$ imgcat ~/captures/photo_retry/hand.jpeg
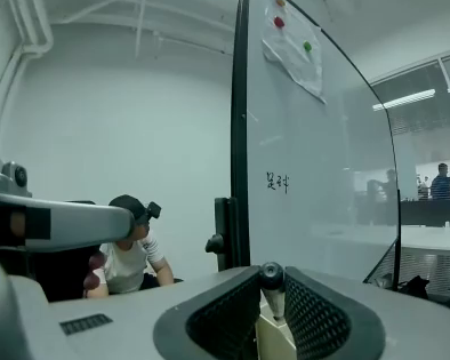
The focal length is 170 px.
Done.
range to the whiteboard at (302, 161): 265 millimeters
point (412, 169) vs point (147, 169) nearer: point (412, 169)
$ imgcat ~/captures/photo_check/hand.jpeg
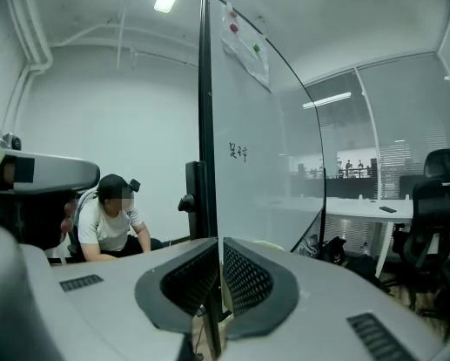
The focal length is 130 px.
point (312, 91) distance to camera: 1355 millimeters
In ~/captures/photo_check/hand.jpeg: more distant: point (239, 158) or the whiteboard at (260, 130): the whiteboard at (260, 130)
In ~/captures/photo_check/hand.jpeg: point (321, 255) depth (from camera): 1005 millimeters
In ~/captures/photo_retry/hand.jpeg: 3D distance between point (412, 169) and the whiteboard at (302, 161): 1672 millimeters
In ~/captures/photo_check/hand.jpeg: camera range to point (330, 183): 1376 millimeters
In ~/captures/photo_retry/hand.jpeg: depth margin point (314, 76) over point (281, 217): 85 millimeters
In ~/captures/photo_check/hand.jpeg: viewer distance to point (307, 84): 1366 millimeters
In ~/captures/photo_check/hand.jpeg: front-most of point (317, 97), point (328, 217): point (328, 217)
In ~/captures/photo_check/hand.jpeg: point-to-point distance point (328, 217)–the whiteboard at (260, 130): 1331 millimeters
